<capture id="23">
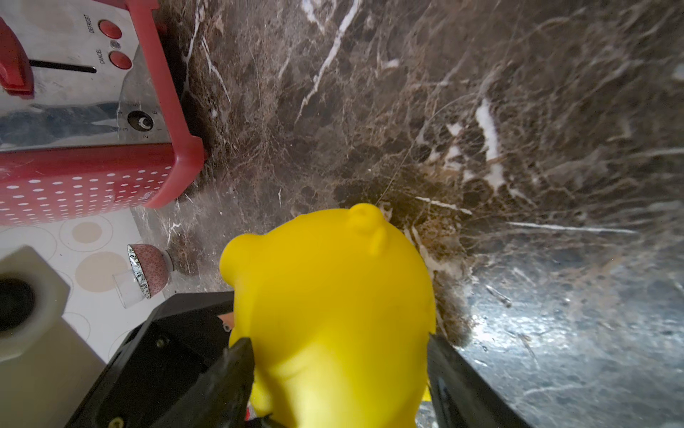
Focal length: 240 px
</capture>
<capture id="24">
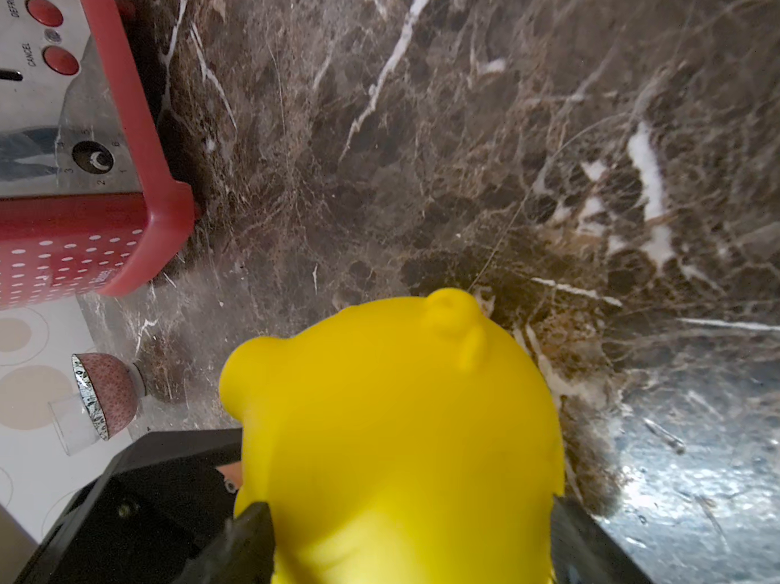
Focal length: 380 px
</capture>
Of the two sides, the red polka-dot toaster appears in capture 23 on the left.
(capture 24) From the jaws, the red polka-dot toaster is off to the left as seen in the photo.
